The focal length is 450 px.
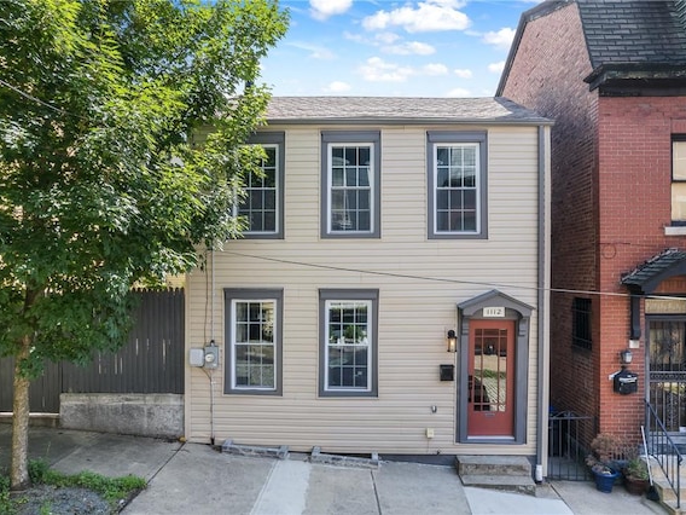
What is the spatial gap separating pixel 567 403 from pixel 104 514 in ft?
26.8

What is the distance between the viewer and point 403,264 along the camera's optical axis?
787 cm

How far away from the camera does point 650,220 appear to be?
7.56 metres

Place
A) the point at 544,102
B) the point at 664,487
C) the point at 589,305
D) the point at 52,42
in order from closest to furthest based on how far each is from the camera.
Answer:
the point at 52,42
the point at 664,487
the point at 589,305
the point at 544,102

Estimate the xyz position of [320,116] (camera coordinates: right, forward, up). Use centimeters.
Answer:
(-39, 790, 247)

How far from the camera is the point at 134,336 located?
808 cm

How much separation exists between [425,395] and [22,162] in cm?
686

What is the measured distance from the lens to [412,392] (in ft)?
25.7

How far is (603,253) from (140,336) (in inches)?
326

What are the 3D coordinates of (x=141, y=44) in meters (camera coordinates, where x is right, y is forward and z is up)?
(-2.78, 6.31, 2.95)

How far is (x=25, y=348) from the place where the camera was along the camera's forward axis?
19.5 feet

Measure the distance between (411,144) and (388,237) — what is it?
1698 mm

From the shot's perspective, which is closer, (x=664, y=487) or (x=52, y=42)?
(x=52, y=42)

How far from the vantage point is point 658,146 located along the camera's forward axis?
7.55 meters

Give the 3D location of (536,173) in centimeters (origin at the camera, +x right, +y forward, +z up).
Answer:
(340, 773, 147)

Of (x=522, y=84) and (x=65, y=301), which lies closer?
(x=65, y=301)

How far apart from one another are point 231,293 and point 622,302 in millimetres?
6828

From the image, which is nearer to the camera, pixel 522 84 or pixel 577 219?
pixel 577 219

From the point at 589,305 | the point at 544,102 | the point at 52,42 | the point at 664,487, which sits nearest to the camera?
the point at 52,42

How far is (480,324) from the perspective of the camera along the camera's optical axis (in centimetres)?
785

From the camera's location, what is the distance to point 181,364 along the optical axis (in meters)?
8.04

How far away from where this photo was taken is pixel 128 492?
6.06m

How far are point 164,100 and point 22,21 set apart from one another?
61.5 inches
